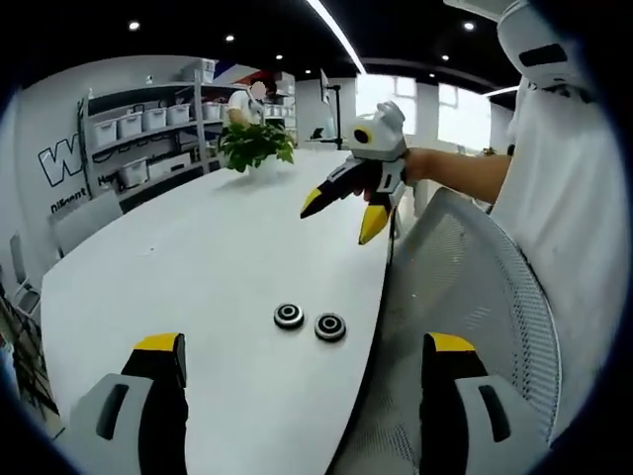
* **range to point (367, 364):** 237 millimeters.
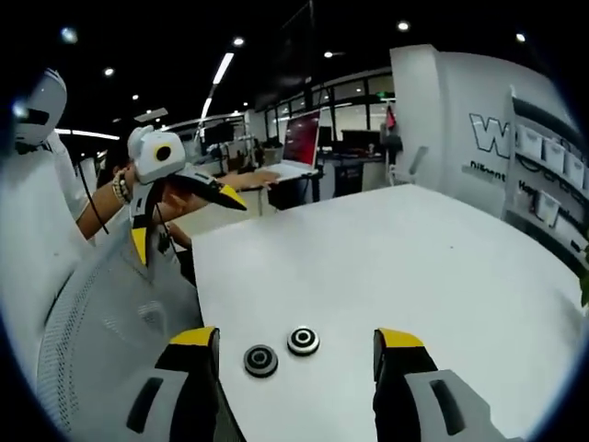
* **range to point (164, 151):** 204 millimeters.
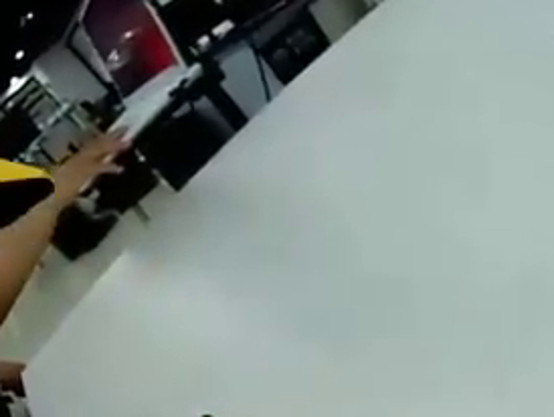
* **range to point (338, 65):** 646 millimeters.
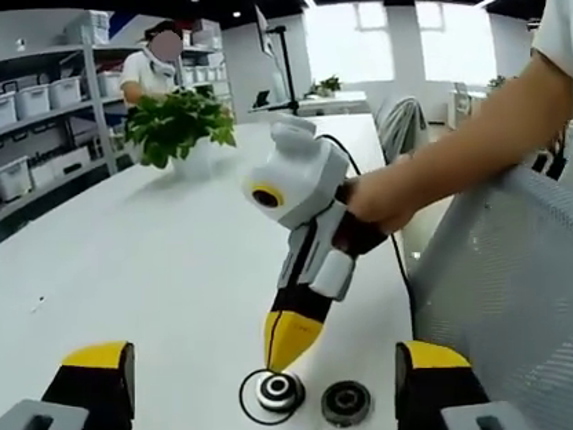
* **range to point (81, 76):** 1959 millimeters.
